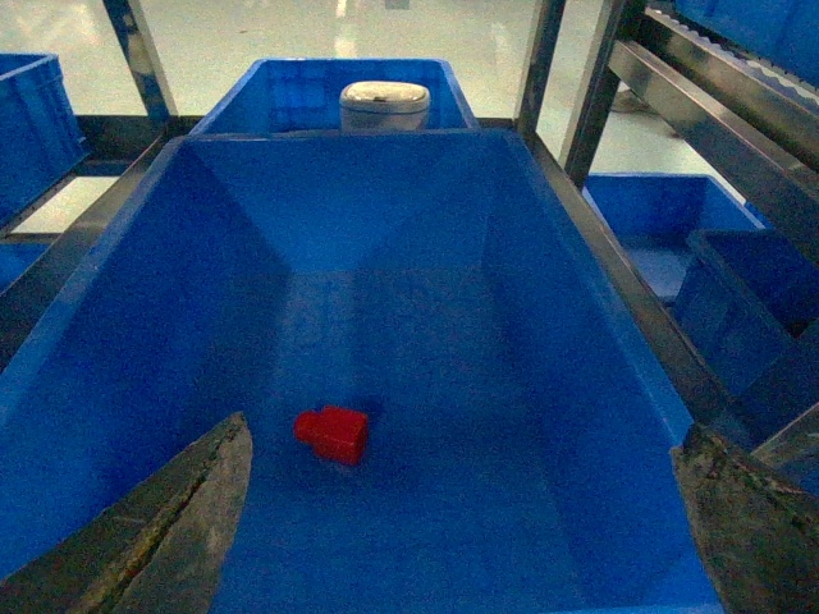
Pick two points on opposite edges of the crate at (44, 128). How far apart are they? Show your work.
True size ≈ 22.2 cm
Opposite edges: (44, 55), (44, 192)
Size in the image = 192 − 55 = 137 px
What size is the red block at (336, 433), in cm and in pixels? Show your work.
True size ≈ 6.1 cm
Opposite edges: (294, 423), (365, 441)
Size in the image = √((365 − 294)² + (441 − 423)²) = 73 px
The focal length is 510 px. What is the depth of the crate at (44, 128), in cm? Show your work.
Distance from the camera = focal length × true size ÷ size in the image = 510 × 22.2 ÷ 137 = 82.6 cm
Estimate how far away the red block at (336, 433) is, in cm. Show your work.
Distance from the camera = focal length × true size ÷ size in the image = 510 × 6.1 ÷ 73 = 42.6 cm
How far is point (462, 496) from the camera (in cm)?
40.5
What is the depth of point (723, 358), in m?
0.709
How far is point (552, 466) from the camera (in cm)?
41.0
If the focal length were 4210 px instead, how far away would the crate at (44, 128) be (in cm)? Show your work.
Distance from the camera = focal length × true size ÷ size in the image = 4210 × 22.2 ÷ 137 = 682.2 cm
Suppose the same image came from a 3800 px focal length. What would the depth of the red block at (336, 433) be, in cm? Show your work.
Distance from the camera = focal length × true size ÷ size in the image = 3800 × 6.1 ÷ 73 = 317.5 cm
